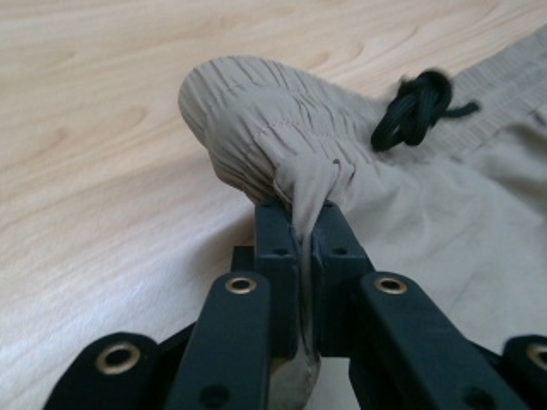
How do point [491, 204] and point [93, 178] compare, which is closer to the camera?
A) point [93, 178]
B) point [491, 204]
A) point [93, 178]

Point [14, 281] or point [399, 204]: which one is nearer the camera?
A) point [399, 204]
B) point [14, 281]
B) point [14, 281]

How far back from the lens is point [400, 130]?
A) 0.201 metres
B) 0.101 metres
A) 0.201 metres

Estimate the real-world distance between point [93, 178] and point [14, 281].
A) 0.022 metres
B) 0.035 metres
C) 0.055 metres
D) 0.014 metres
C) 0.055 metres

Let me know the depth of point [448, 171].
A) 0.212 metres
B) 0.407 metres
A) 0.212 metres

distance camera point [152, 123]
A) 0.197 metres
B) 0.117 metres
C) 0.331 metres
A) 0.197 metres

